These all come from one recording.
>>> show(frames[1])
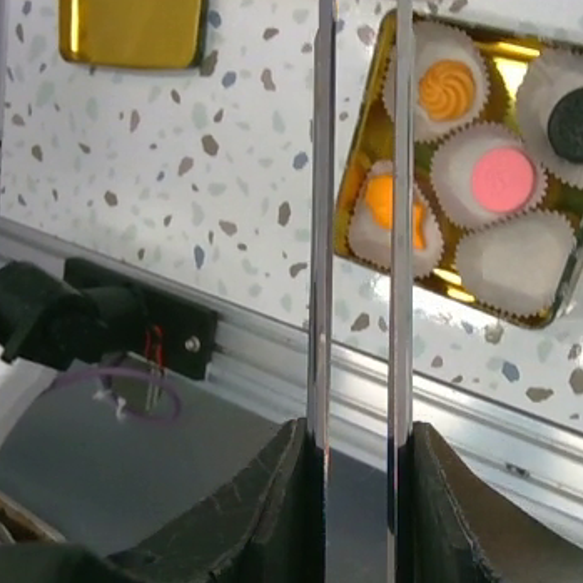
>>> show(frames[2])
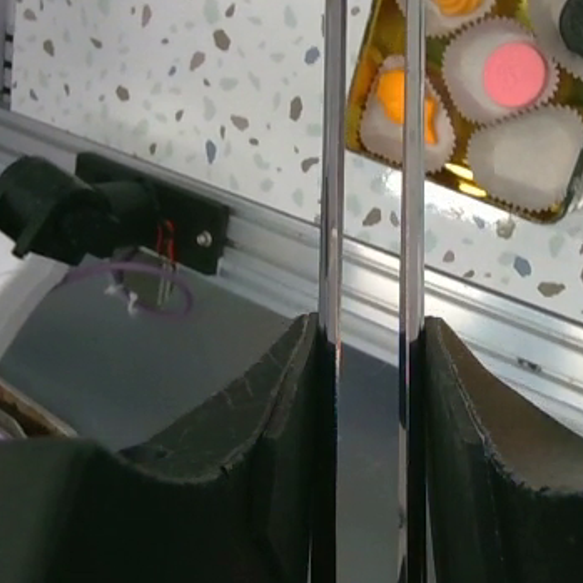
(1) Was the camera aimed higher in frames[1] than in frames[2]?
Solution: Yes
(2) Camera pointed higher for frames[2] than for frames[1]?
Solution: No
